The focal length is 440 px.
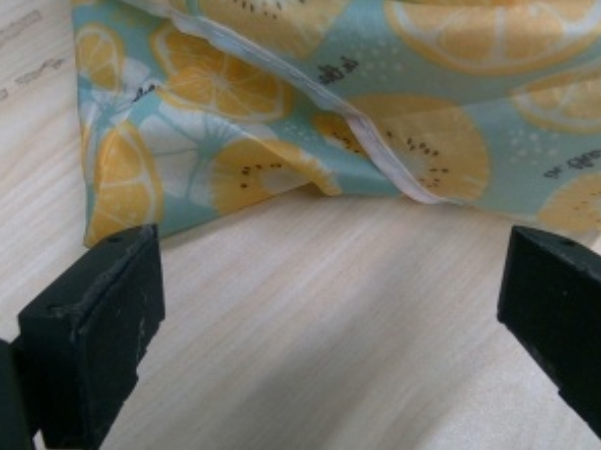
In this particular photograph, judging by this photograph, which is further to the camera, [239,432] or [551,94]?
[239,432]

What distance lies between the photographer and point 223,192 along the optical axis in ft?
0.441

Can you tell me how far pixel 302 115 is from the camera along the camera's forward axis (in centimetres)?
13.0

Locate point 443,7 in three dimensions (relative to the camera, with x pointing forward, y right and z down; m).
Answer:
(0.097, 0.031, -0.048)

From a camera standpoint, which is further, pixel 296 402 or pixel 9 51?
pixel 9 51

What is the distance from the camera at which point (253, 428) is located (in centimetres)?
12.3

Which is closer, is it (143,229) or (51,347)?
(51,347)

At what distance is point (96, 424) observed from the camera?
6.7cm

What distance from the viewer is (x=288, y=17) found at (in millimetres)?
108

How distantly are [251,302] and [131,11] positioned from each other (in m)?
0.098

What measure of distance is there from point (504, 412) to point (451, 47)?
0.332 feet

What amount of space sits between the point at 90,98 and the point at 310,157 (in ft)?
0.242

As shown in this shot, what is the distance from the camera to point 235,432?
122mm

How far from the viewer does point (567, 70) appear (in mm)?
95

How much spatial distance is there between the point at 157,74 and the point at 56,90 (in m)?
0.052

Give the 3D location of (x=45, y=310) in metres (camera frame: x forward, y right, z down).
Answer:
(0.063, -0.037, 0.012)

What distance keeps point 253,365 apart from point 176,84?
0.086 m

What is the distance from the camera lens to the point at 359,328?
135mm

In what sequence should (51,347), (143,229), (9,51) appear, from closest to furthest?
(51,347) < (143,229) < (9,51)

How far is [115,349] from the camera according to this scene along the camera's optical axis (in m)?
0.073

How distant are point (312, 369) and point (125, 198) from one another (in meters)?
0.071

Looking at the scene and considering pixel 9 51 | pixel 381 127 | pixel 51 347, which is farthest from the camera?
pixel 9 51

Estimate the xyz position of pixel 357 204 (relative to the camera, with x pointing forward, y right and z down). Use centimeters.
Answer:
(14.9, 1.9, -0.7)
